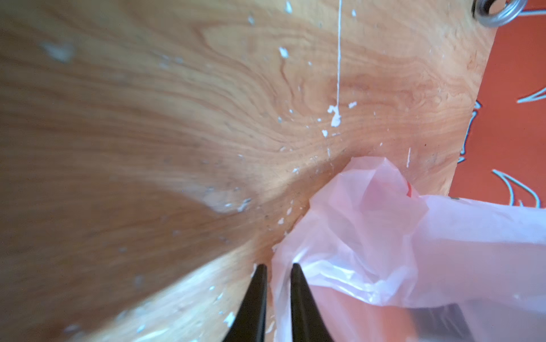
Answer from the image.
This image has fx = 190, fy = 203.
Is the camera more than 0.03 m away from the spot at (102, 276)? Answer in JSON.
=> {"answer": true}
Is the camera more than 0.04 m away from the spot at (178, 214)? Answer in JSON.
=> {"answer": true}
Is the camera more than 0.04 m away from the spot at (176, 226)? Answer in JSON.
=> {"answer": true}
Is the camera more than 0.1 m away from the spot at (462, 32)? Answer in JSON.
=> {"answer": true}
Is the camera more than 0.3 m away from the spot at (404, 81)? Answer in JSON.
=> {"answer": false}
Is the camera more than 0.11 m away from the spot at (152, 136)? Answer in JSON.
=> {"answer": false}
